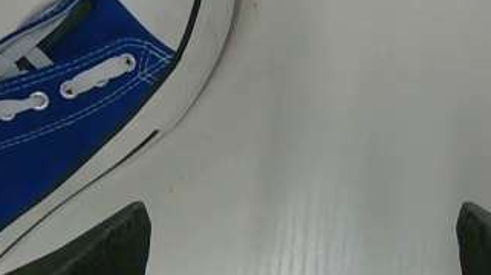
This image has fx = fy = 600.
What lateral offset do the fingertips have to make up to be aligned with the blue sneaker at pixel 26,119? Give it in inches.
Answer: Left: 5.5 in
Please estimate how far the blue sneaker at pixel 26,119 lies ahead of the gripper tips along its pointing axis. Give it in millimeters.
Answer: 120 mm
